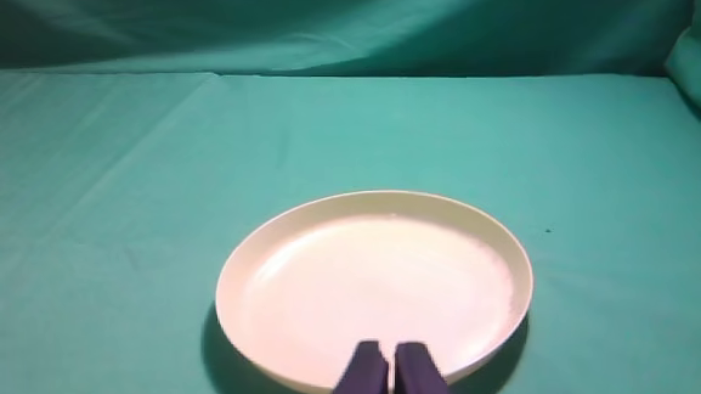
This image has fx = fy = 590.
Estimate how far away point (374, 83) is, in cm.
65.6
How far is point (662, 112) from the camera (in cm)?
55.8
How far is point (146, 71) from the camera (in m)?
0.721
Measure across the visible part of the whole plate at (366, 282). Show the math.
True span: about 17.7 cm
Edge pixels: (216, 307), (532, 274)
Span in the image = sqrt((532 - 216)^2 + (307 - 274)^2) = 318 px
